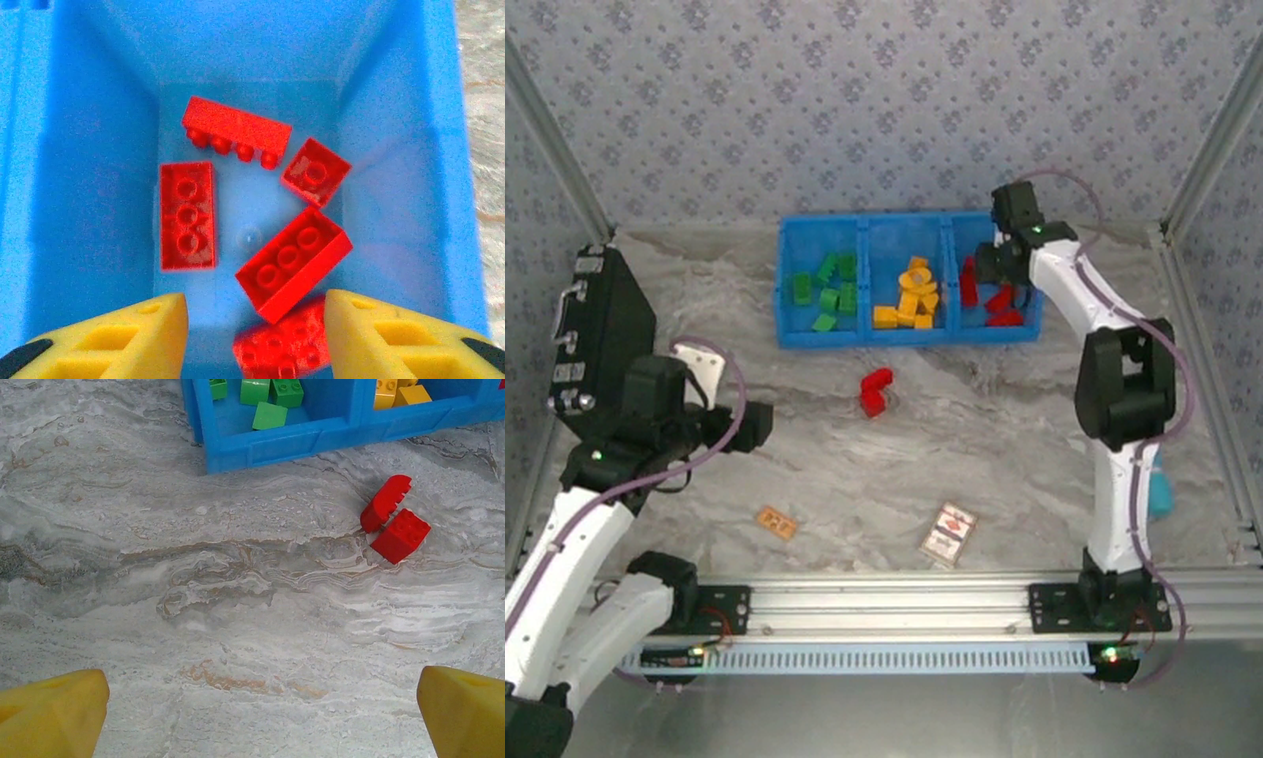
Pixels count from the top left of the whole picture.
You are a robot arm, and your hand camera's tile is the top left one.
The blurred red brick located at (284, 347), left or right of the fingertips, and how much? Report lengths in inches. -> 0.7 inches to the right
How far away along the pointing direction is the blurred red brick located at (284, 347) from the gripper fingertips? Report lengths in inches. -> 1.9 inches
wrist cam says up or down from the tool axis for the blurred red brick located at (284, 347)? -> down
